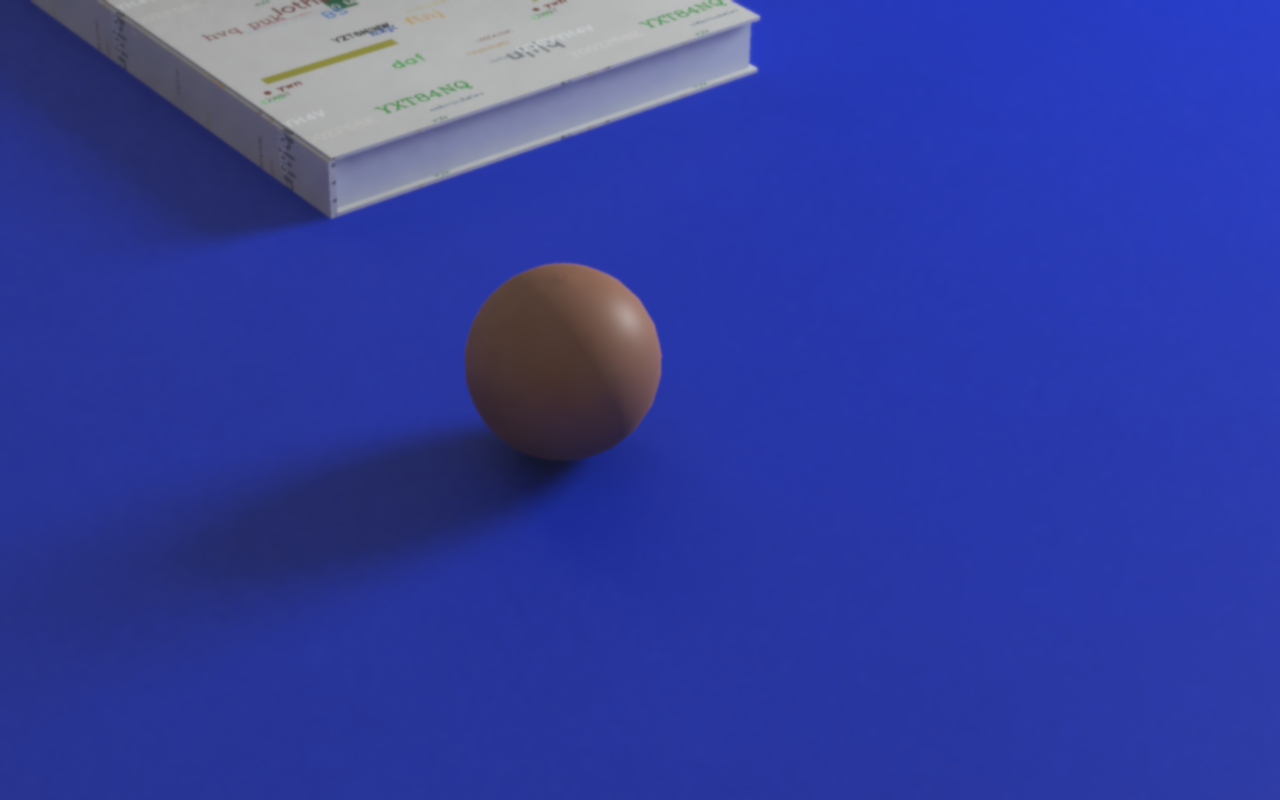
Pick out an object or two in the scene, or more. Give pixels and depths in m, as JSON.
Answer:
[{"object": "ball", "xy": [562, 362], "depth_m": 0.574}]

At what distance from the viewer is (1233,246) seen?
0.686m

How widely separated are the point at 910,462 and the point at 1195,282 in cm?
11.1

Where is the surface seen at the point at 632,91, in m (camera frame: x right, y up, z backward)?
(-0.002, 0.083, -0.740)

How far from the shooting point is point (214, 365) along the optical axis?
0.632m

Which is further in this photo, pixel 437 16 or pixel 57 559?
pixel 437 16

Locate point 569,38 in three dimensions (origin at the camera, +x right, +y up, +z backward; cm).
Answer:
(-1.9, 9.8, -74.1)

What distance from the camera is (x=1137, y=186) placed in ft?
2.334

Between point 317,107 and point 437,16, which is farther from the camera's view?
point 437,16

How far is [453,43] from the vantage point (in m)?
0.737

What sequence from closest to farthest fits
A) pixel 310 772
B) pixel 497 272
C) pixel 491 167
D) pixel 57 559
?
1. pixel 310 772
2. pixel 57 559
3. pixel 497 272
4. pixel 491 167

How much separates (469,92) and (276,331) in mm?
102

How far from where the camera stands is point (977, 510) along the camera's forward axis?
58.8 cm

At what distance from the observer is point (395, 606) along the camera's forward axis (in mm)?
556

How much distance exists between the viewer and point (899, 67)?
0.768m

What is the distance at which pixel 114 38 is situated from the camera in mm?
758

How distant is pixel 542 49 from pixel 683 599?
8.81 inches

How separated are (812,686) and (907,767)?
29 mm
